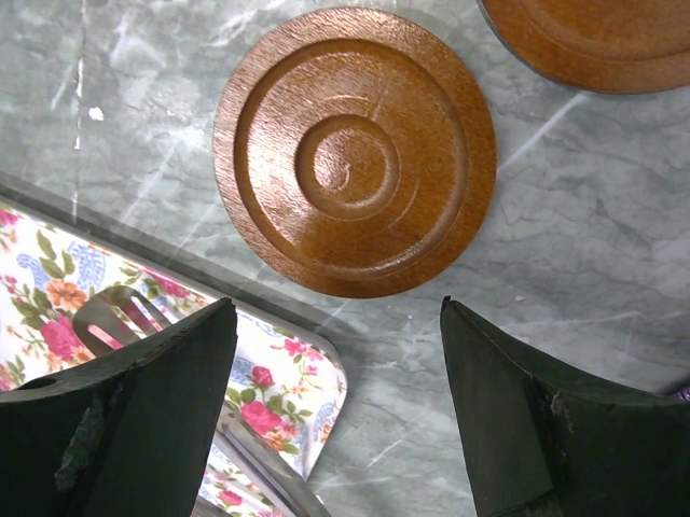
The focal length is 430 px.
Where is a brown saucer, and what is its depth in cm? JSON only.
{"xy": [356, 145], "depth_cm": 16.1}
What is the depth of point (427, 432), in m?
0.220
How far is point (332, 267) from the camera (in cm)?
18.0
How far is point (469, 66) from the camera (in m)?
0.149
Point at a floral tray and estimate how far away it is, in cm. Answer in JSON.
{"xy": [288, 382], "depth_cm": 22.1}
